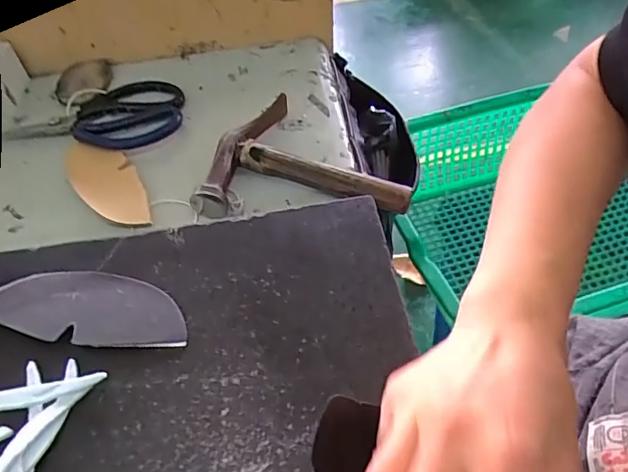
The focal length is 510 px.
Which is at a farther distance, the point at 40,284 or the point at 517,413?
the point at 40,284

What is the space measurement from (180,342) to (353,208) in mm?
153

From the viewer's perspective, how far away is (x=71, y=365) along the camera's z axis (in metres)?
0.310

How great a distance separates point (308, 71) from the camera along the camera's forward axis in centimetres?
54.8

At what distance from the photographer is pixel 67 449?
282 millimetres

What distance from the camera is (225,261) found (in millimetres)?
355

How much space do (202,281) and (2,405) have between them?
0.134 m

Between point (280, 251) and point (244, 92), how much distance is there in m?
0.246

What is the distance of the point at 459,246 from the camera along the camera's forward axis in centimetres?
75.9

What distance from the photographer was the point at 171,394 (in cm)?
29.7

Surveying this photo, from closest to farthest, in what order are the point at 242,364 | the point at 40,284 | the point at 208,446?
the point at 208,446
the point at 242,364
the point at 40,284

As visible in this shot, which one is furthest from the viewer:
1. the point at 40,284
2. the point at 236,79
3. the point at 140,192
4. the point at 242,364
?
the point at 236,79

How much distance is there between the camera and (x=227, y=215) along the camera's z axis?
424 millimetres

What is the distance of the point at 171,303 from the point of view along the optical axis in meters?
0.335

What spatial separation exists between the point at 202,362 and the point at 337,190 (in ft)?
0.593

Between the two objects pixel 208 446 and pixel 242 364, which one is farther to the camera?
pixel 242 364

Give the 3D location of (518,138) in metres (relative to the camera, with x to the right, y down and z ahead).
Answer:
(0.134, -0.064, 0.336)

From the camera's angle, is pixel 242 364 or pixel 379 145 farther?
pixel 379 145

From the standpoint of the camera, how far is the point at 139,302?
1.100ft

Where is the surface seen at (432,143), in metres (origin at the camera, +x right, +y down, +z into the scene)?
(0.181, -0.141, 0.782)

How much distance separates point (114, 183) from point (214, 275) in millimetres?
158

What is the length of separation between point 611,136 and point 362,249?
165 mm

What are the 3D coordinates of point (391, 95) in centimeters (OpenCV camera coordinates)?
(29.6, -53.8, 196.8)
